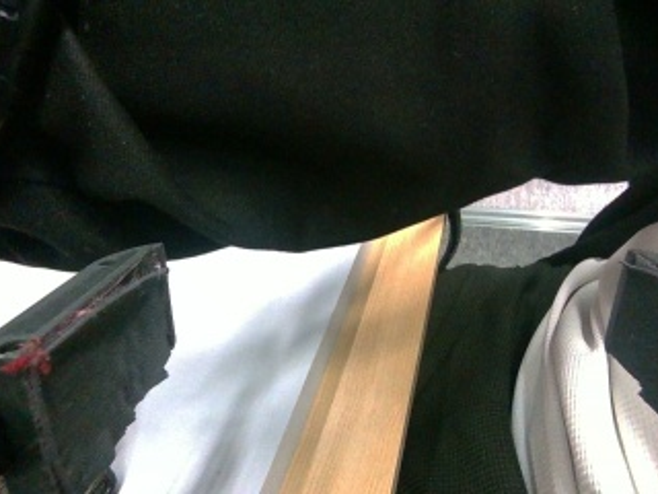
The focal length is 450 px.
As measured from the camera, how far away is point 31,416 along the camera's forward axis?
0.183ft

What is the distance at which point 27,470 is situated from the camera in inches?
2.31

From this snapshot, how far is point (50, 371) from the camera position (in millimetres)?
58

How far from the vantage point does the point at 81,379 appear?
0.064 meters

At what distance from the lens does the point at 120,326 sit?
0.074 metres

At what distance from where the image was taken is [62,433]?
6.1 centimetres

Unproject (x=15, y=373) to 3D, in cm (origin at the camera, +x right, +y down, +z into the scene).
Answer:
(-3.7, 1.5, 5.4)

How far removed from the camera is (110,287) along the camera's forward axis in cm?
7.4

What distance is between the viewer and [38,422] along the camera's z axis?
2.24 inches

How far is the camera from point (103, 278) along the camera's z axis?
7.5 cm
